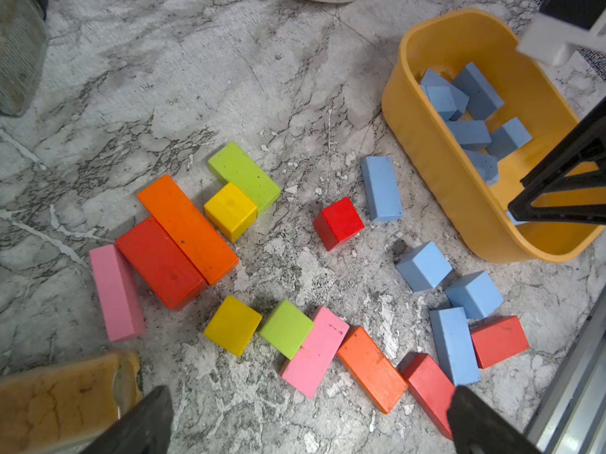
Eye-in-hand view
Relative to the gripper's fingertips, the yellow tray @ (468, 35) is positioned 181 millimeters right, 137 millimeters up and 312 millimeters forward.
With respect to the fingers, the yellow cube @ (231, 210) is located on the left.
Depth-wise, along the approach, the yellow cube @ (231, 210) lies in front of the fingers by 137 millimeters.
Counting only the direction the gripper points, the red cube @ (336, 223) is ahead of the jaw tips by 148 millimeters.
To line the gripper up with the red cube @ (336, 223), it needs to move 26 millimeters right.
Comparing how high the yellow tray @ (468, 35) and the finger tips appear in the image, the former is higher.
